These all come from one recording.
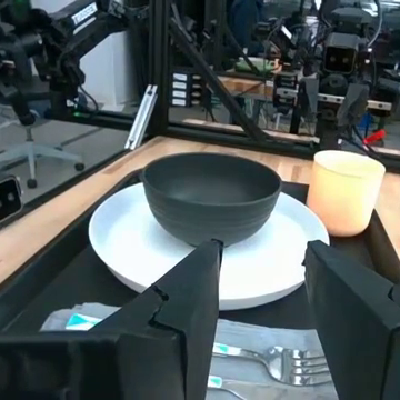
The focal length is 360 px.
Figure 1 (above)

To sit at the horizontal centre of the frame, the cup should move left.
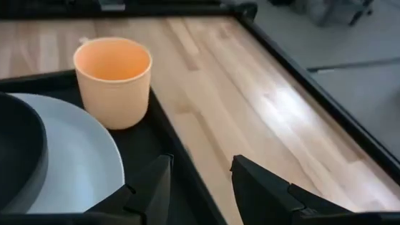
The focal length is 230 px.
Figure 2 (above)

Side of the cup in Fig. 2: left.
